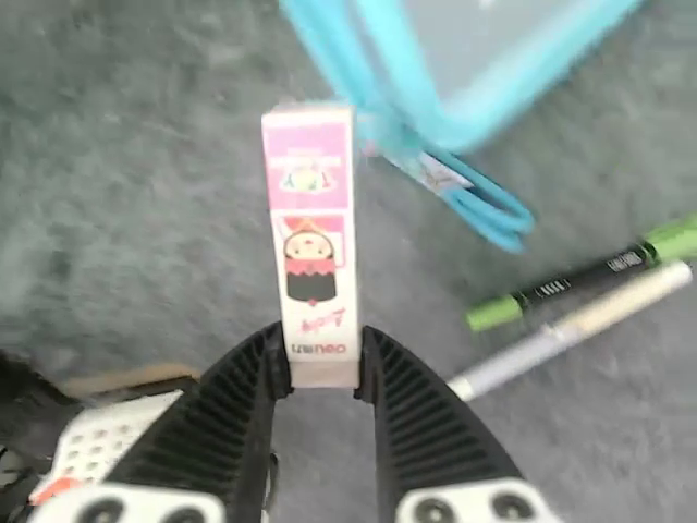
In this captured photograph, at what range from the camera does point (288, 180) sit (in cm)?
10.5

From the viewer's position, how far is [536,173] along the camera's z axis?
240mm

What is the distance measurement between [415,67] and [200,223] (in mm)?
122

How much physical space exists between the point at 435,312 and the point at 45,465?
0.213m

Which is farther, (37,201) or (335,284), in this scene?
(37,201)

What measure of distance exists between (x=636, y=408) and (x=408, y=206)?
18.0 cm

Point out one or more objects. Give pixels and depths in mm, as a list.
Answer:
- pink eraser (312, 240): 110 mm

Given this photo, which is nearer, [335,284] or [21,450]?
[335,284]

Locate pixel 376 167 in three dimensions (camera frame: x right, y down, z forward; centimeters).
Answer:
(0.8, -4.4, 22.9)

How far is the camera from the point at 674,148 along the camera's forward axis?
0.805 ft

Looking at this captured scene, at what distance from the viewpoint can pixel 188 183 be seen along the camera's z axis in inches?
8.71

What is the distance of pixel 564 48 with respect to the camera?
188mm

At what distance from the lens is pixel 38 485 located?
245 mm

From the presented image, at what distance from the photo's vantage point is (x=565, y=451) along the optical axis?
11.15 inches

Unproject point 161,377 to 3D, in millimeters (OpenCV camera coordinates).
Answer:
(-98, 57, 244)

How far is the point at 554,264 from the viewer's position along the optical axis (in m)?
0.254

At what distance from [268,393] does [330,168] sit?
0.052 metres

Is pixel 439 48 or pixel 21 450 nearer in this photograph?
pixel 439 48
